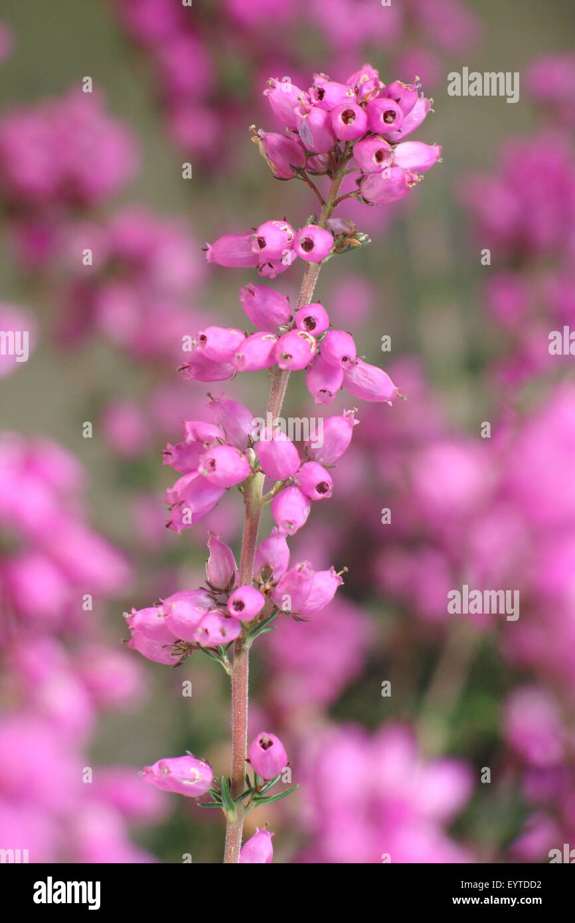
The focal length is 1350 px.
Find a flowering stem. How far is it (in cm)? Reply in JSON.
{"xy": [251, 548], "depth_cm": 11.8}
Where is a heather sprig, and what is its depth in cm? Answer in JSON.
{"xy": [265, 452], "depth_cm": 11.7}
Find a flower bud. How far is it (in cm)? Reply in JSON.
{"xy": [180, 775], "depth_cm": 12.0}
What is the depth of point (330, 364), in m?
0.119
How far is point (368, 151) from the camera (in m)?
0.117
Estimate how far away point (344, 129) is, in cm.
11.7
